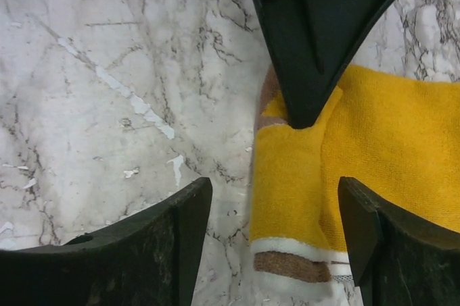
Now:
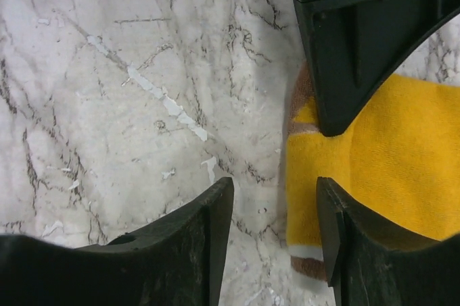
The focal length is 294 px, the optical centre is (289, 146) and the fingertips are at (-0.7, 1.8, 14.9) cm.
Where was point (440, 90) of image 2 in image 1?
[418, 85]
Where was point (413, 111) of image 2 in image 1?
[388, 105]
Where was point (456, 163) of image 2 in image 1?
[444, 160]
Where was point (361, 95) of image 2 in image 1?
[326, 82]
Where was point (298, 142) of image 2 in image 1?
[265, 136]
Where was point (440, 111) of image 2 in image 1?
[420, 106]
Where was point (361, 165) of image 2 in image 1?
[337, 162]
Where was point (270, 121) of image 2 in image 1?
[240, 120]
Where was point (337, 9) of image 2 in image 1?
out of view
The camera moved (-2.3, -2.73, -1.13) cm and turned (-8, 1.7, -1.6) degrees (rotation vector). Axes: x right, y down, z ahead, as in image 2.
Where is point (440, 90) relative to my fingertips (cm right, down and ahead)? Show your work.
In image 1: (418, 85)
Lens distortion: small
Without the rotation = (418, 85) rotated by (8, -1.7, 1.6) degrees = (415, 45)
Parallax in y = 45 - 90 = -45 px
Pixels from centre = 45 - 146 = -101 px
Depth = (focal length * move down - pixels from centre * move ahead) / parallax = (294 * (-2.73) - (-101) * (-1.13)) / (-45) = (-802.62 - 114.13) / (-45) = -916.75 / (-45) = 20.4 cm
Right of the camera: about 10.6 cm
Down from the camera: about -4.0 cm
From the fingertips = (right, down, depth) - fingertips = (10.6, -4.0, 20.4) - (-0.7, 1.8, 14.9) = (11.3, -5.8, 5.5) cm
Between the fingers? no
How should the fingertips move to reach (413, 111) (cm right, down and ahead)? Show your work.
In image 1: (388, 105)
Lens distortion: small
Without the rotation = (388, 105) rotated by (8, -1.7, 1.6) degrees = (383, 65)
Parallax in y = 65 - 111 = -46 px
Pixels from centre = 65 - 146 = -81 px
Depth = (focal length * move down - pixels from centre * move ahead) / parallax = (294 * (-2.73) - (-81) * (-1.13)) / (-46) = (-802.62 - 91.53) / (-46) = -894.15 / (-46) = 19.4 cm
Right of the camera = (x - centre x) * depth / focal length = (413 - 289) * 19.4 / 294 = 8.2 cm
Down from the camera = (y - centre y) * depth / focal length = (111 - 146) * 19.4 / 294 = -2.3 cm
From the fingertips = (right, down, depth) - fingertips = (8.2, -2.3, 19.4) - (-0.7, 1.8, 14.9) = (8.9, -4.1, 4.5) cm
Between the fingers? no
